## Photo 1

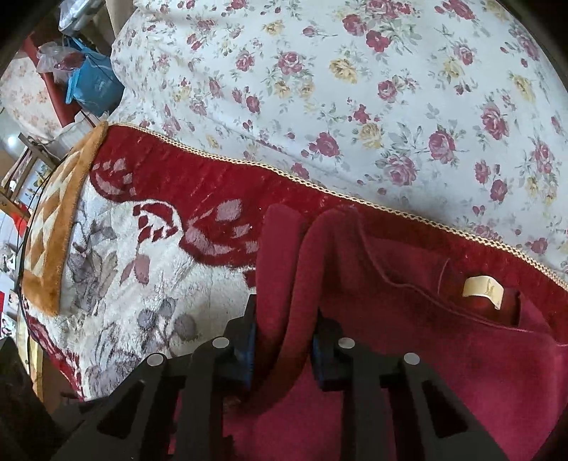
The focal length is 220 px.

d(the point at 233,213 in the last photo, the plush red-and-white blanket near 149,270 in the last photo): 12.7 cm
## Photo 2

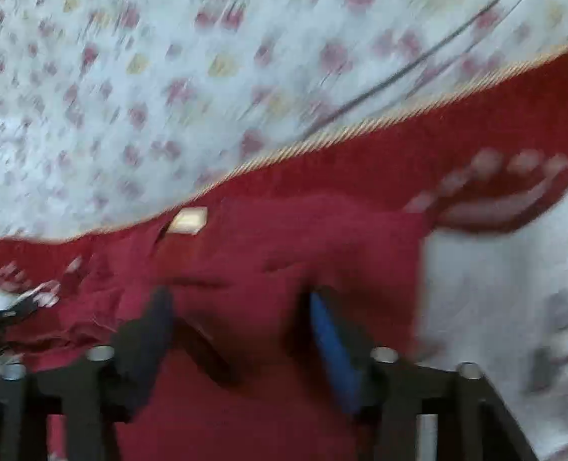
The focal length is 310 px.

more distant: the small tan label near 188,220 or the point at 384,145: the small tan label near 188,220
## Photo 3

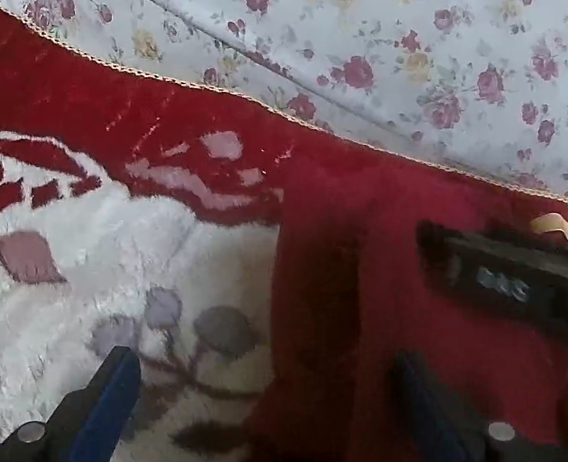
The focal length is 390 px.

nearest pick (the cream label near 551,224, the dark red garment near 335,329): the dark red garment
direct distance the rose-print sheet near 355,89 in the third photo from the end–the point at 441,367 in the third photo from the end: 22.9 cm
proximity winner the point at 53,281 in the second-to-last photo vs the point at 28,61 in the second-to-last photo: the point at 28,61 in the second-to-last photo
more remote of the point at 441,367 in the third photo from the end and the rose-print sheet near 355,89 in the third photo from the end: the rose-print sheet near 355,89 in the third photo from the end
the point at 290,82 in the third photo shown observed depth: 29.0 cm
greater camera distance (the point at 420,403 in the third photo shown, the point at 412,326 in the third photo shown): the point at 412,326 in the third photo shown
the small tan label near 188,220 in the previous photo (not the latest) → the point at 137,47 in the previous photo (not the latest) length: 19.8 cm
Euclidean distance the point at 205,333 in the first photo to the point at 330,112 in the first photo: 22.4 cm
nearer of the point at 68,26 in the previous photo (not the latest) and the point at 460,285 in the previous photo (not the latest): the point at 460,285 in the previous photo (not the latest)
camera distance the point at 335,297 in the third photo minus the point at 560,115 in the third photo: -10.5 cm
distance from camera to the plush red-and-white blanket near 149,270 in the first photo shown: 22.9 cm
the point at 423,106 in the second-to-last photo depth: 22.8 cm
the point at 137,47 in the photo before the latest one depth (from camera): 25.9 cm
